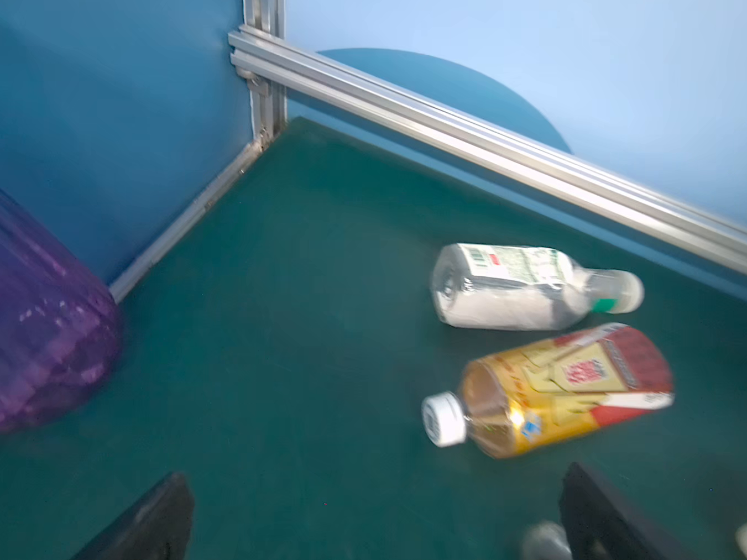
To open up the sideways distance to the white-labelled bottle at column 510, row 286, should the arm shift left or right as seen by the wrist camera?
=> left
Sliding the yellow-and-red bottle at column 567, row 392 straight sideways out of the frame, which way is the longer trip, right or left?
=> left
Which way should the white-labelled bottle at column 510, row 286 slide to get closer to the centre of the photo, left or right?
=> left
